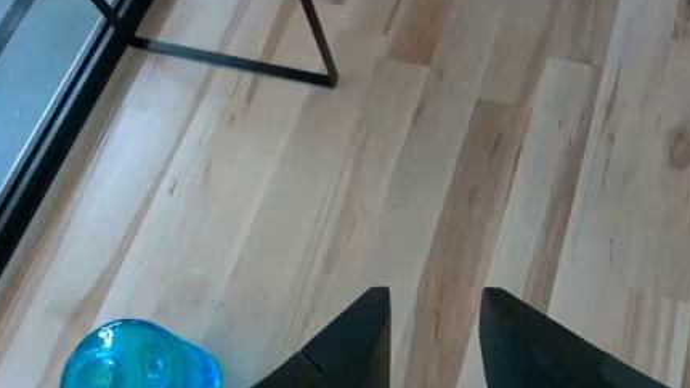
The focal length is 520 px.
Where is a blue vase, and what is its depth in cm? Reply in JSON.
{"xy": [137, 369], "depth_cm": 28.2}
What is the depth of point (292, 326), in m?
0.363
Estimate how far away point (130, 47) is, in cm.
46.8
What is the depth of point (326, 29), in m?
0.446
